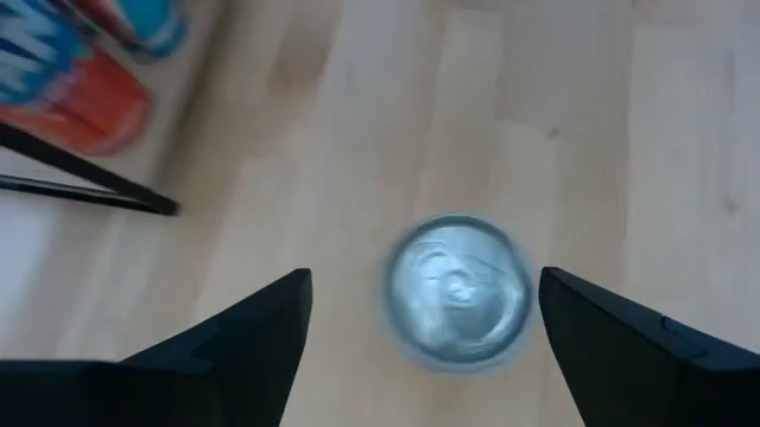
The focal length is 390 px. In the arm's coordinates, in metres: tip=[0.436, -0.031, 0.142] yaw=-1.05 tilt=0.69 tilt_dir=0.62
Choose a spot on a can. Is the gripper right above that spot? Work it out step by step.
Can: pixel (479, 304)
Where the gripper would land: (418, 322)
Gap right in the image ≈ 0.037 m
Gap up in the image ≈ 0.010 m
Image right, in the arm's axes = (cos(yaw), sin(yaw)) = (cos(-1.05), sin(-1.05)) = (0.498, -0.867)
Image up, in the arm's axes = (-sin(yaw), cos(yaw)) = (0.867, 0.498)
Move = gap right × image right + gap up × image up = 0.037 × (0.498, -0.867) + 0.010 × (0.867, 0.498) = (0.027, -0.027) m
Goal = tip + move = (0.436, -0.031) + (0.027, -0.027) = (0.463, -0.058) m
Length of the move = √(0.027² + (-0.027)²) = 0.038 m
Lined up (within 0.02 m)? 0.038 ≥ 0.02, so no
